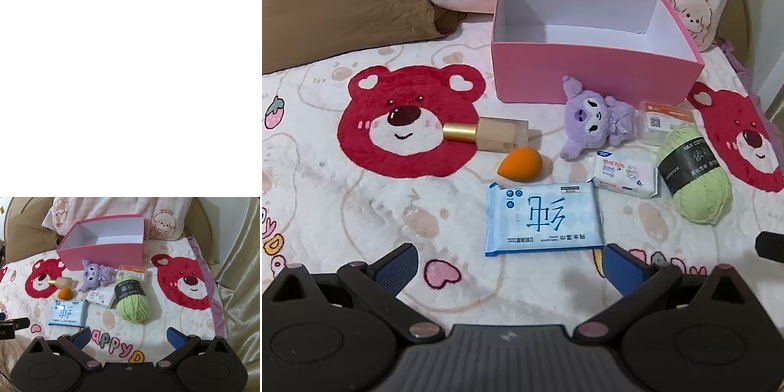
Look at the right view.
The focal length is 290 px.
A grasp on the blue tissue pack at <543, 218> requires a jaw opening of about 8 cm.
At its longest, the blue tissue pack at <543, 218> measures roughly 12 cm.
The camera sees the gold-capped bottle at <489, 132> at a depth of 36 cm.
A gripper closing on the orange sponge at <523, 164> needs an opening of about 5 cm.
